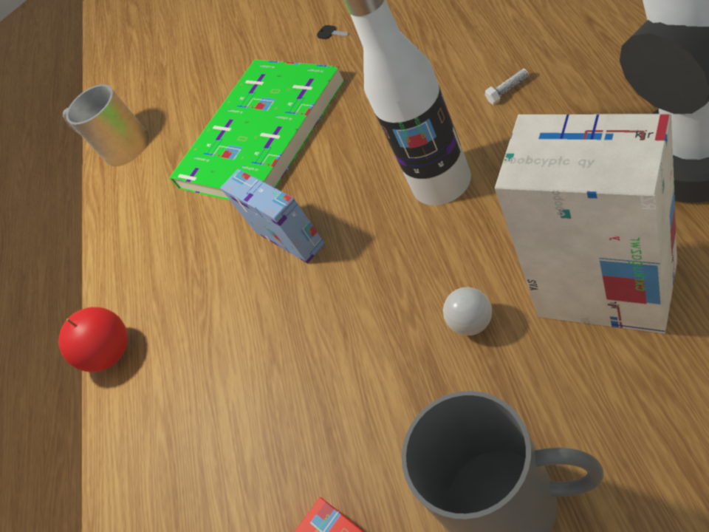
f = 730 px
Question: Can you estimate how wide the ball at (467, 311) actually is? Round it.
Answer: 4 cm

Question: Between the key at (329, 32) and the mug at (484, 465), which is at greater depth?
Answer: the key

